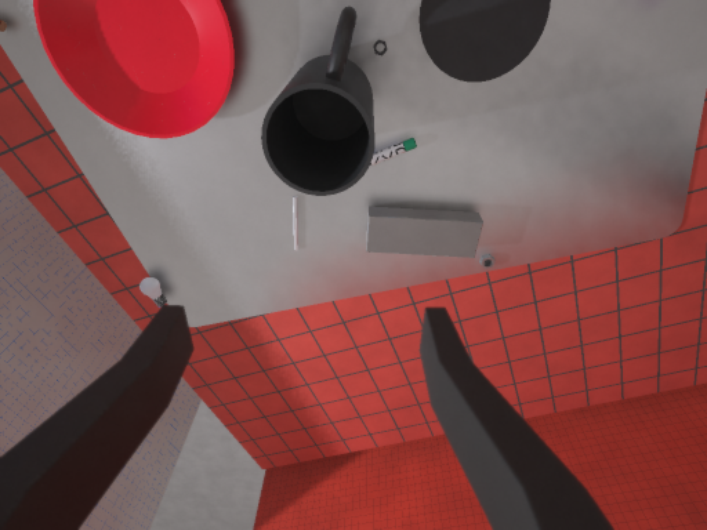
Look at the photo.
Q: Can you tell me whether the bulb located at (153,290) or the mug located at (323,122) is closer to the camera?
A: the mug
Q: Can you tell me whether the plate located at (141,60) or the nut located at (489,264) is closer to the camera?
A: the plate
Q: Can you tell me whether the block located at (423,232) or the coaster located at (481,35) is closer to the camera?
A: the coaster
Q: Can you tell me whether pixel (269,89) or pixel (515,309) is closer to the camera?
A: pixel (269,89)
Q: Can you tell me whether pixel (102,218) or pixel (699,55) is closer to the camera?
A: pixel (699,55)
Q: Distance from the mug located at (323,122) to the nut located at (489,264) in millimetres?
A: 214 mm
